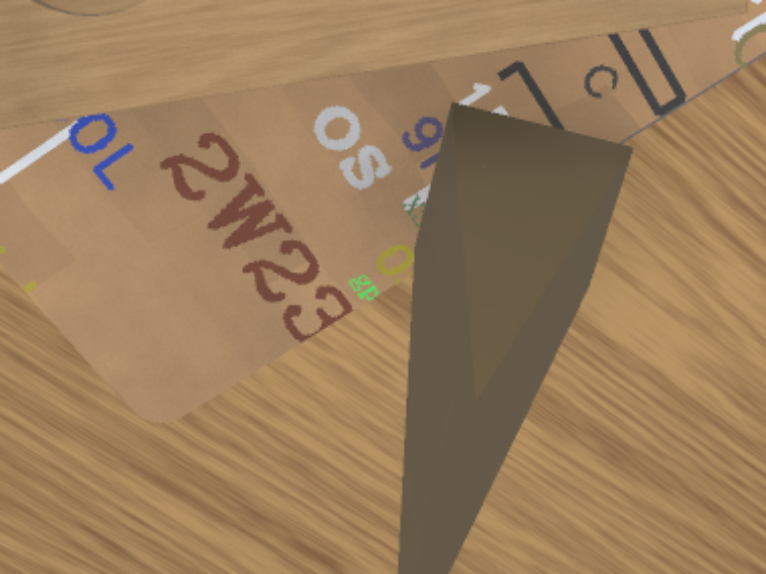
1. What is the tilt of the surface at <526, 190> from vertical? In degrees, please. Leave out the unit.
0
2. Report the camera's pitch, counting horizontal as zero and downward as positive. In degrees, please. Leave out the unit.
67
